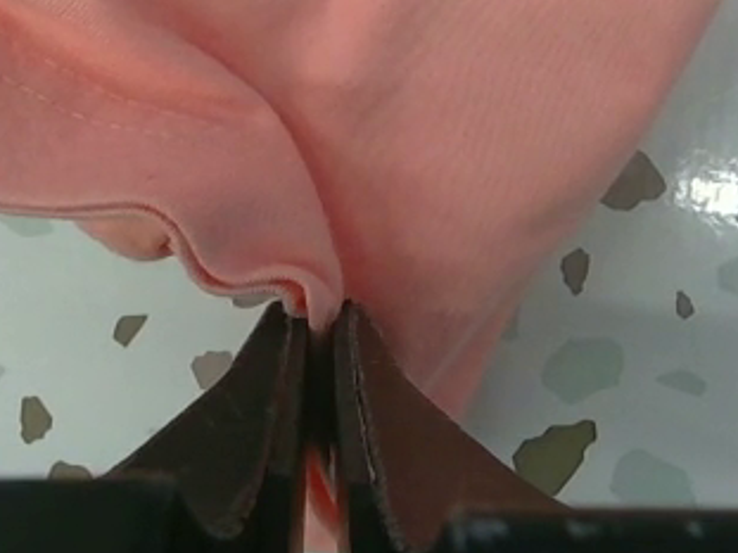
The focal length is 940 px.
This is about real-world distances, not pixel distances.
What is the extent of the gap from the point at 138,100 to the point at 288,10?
0.091ft

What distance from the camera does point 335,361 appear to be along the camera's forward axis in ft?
0.39

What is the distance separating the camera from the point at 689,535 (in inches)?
1.34

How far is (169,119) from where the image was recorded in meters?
0.14

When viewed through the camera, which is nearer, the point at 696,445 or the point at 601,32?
the point at 601,32

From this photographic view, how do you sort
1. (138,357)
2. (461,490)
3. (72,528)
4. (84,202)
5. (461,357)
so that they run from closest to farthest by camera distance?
(72,528)
(461,490)
(84,202)
(461,357)
(138,357)

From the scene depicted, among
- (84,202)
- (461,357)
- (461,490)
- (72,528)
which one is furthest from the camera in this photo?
(461,357)

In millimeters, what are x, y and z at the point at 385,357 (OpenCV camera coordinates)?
(2, 10, 119)

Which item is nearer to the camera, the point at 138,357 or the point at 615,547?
the point at 615,547

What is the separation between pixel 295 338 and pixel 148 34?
0.05m

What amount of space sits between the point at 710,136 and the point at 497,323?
0.165ft

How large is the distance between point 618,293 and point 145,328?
3.85 inches

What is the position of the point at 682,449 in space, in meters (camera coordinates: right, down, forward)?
(0.059, 0.032, 0.180)

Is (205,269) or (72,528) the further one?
(205,269)

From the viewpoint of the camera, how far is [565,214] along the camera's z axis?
0.16 metres

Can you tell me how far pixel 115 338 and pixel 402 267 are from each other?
0.08m

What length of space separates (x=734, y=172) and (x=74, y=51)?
0.11 metres

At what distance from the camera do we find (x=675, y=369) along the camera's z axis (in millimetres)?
176

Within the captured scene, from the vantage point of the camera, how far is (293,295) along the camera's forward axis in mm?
144

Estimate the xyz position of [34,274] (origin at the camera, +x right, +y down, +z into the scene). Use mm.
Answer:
(-74, -1, 203)

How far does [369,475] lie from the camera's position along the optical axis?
82 mm

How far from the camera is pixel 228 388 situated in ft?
0.35

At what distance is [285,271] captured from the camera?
0.14m
